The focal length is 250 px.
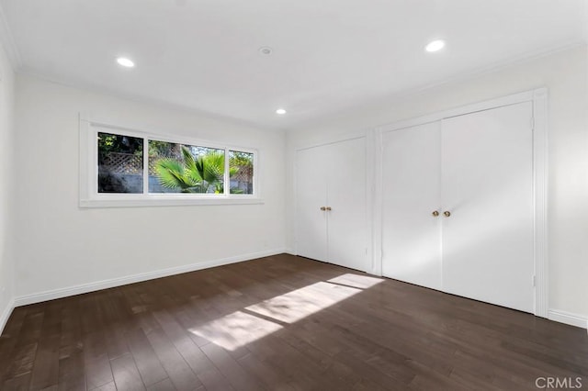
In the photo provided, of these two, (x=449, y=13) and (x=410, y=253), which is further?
(x=410, y=253)

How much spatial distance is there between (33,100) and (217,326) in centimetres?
315

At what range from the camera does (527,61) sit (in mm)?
2502

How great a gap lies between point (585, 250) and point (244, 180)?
4416mm

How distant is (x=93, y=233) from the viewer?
3.15 meters

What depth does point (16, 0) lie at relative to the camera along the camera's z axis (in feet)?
5.74

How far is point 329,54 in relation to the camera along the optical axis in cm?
243

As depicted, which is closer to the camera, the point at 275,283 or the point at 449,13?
the point at 449,13

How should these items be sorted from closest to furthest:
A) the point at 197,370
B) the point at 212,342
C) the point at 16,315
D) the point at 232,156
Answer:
the point at 197,370 → the point at 212,342 → the point at 16,315 → the point at 232,156

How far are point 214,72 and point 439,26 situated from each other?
216 centimetres

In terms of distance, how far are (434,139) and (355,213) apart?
152cm

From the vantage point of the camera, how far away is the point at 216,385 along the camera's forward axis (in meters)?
1.58

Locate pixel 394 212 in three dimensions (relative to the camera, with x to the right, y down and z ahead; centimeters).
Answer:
(140, 24, 353)

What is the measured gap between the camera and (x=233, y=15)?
1898 mm

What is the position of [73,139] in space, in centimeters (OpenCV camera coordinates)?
(-264, -67, 303)

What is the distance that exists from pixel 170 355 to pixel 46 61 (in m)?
3.03

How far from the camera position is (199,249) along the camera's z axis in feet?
13.4

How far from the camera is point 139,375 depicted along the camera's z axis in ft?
5.46

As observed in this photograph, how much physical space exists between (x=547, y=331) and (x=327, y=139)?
137 inches

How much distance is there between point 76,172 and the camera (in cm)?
305

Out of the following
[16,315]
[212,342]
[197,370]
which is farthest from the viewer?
[16,315]

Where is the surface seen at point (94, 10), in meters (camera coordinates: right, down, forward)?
(-1.45, -1.34, 1.84)

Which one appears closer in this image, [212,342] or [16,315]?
[212,342]
